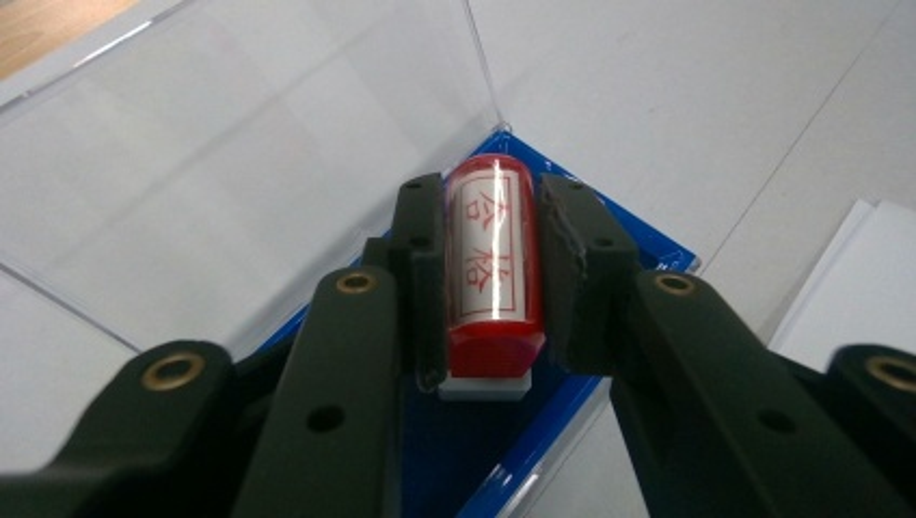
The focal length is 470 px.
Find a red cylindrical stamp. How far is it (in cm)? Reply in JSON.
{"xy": [493, 270], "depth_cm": 9.9}
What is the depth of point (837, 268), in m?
0.164
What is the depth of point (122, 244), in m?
0.180
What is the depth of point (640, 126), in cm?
19.7
